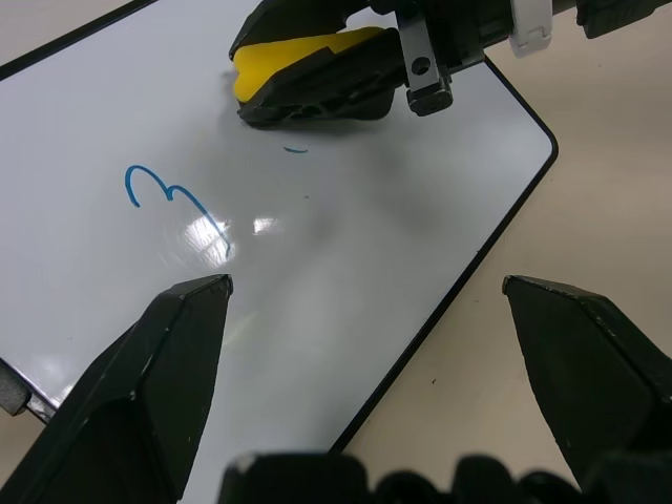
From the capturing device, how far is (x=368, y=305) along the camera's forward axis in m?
0.182

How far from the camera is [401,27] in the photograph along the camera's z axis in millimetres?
133

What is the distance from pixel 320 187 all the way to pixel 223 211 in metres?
0.045

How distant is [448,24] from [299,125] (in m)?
0.079

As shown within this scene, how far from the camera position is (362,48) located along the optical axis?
144mm

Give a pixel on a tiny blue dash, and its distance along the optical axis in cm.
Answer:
(297,148), 18.7 cm

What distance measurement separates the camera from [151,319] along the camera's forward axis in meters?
0.070

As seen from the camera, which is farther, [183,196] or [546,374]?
[183,196]

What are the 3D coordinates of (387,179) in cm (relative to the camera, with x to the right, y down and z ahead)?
(2.5, -3.7, 19.9)

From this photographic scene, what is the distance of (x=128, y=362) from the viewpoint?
62 millimetres

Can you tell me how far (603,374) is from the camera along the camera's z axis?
0.224 feet

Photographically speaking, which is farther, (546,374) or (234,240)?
(234,240)

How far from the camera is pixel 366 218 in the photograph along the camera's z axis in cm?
19.1

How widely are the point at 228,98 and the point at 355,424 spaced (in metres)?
0.151

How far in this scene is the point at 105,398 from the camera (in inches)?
2.25

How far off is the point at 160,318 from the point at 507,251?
0.629ft

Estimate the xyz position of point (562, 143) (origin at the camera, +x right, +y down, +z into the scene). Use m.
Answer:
(0.141, -0.070, 0.253)

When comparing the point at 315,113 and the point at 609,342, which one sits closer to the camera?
the point at 609,342
